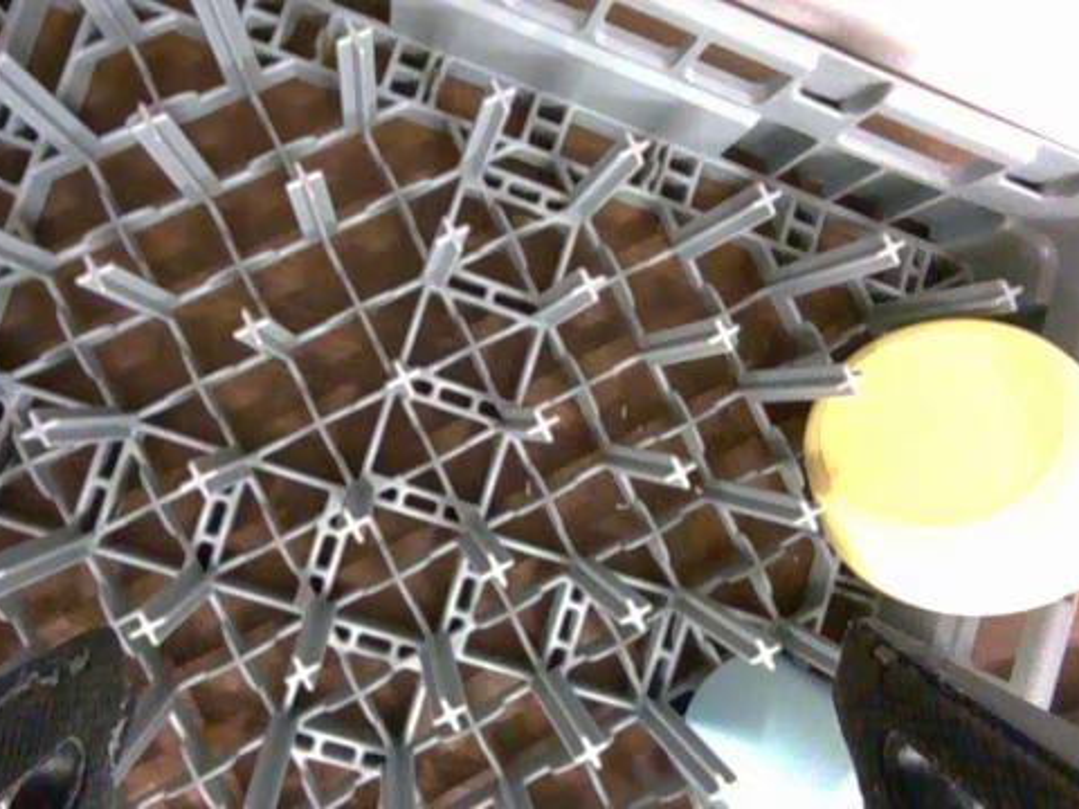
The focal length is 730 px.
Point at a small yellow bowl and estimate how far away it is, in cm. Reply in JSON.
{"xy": [978, 468], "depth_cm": 25.5}
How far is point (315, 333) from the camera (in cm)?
32.7
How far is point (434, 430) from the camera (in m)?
0.335
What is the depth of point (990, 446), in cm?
25.5
